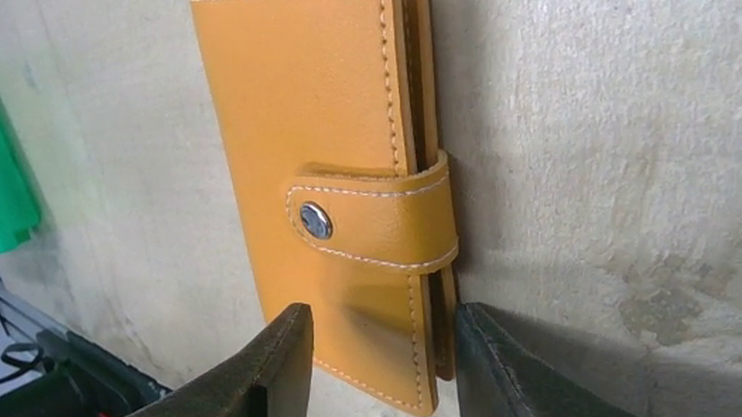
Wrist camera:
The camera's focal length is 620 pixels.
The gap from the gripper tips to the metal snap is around 0.03 metres.
